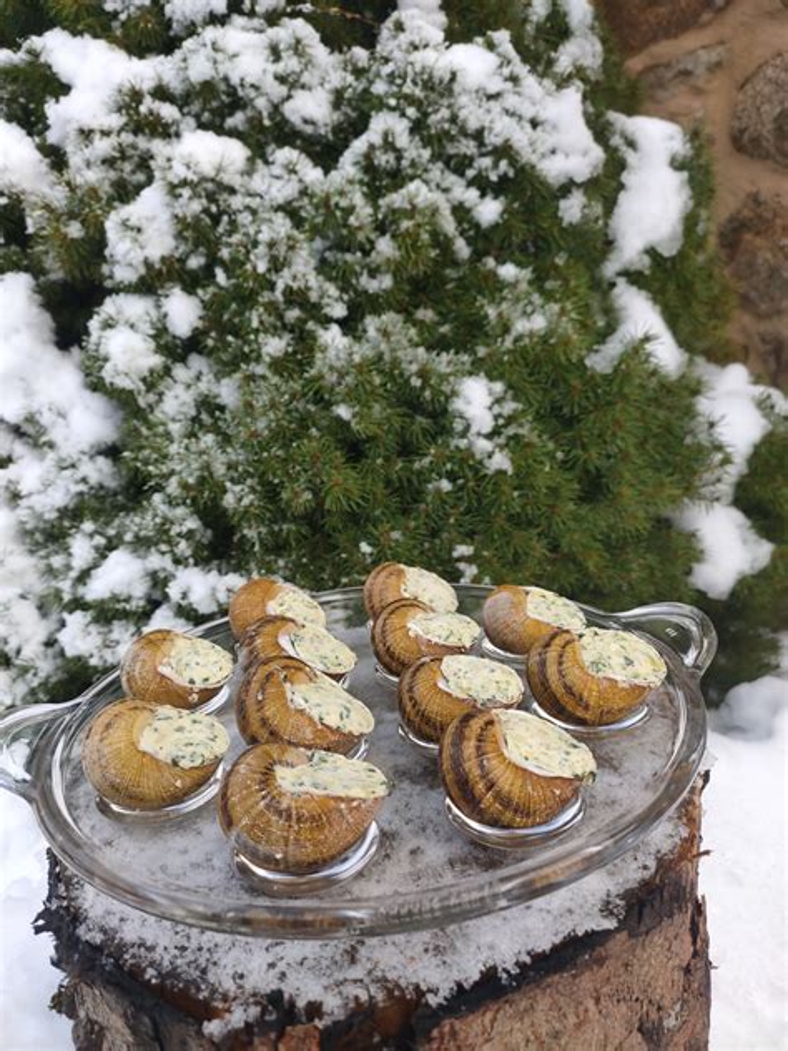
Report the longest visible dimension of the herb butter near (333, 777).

28 mm

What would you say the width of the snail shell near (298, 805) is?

39 mm

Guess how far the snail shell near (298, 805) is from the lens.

320 mm

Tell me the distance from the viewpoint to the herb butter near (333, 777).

332 mm

